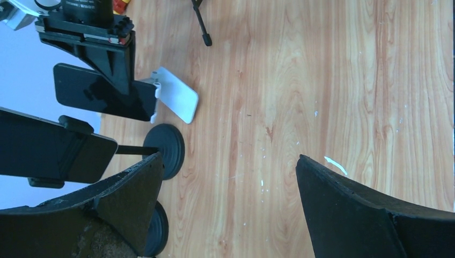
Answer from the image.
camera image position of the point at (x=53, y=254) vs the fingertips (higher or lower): lower
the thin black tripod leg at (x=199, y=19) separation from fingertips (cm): 34.8
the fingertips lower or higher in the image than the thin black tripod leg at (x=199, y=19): lower
